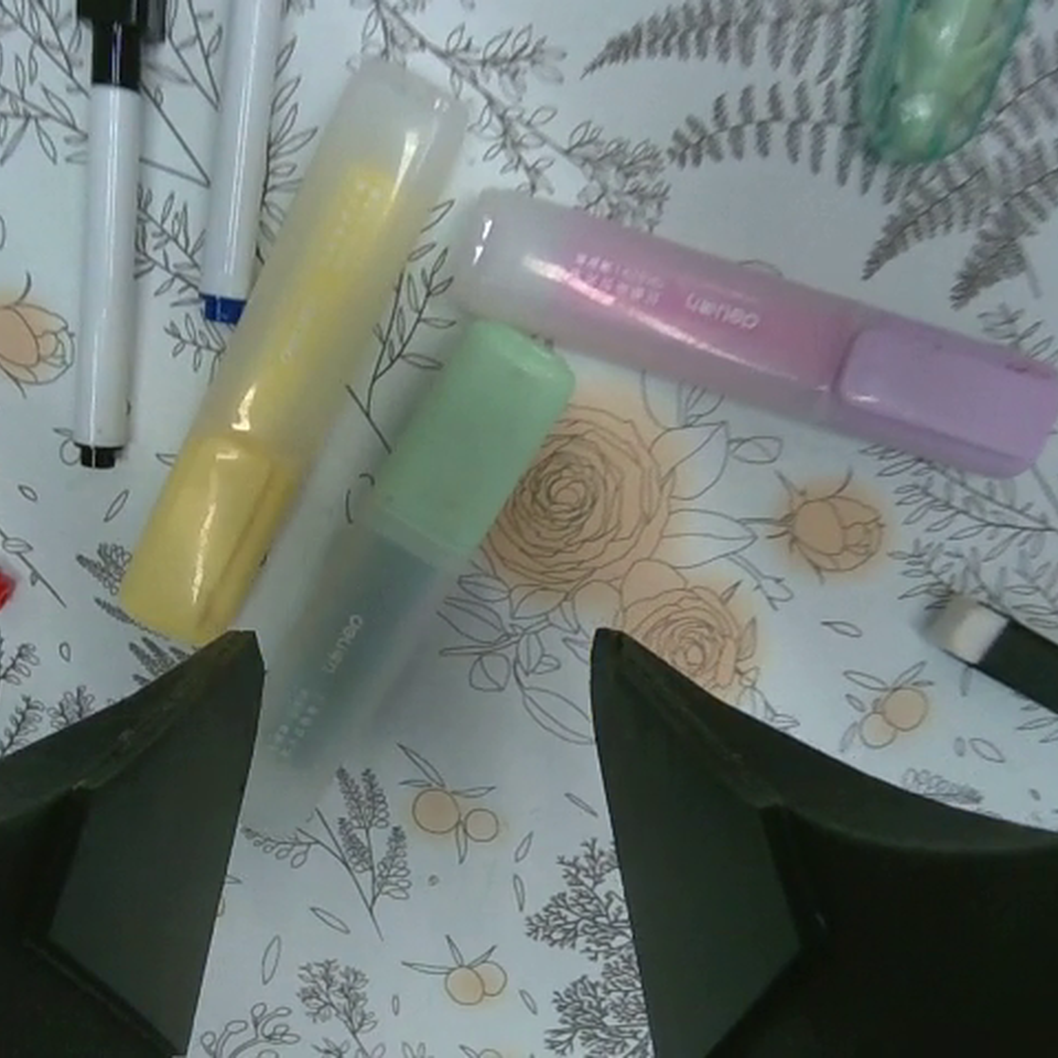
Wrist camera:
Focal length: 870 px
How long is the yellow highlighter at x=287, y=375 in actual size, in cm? about 11.7 cm
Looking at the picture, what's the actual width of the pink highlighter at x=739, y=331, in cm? about 2.4 cm
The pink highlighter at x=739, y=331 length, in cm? about 11.5 cm
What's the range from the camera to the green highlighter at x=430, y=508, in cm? about 16.6 cm
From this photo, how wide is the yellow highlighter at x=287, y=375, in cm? about 2.4 cm
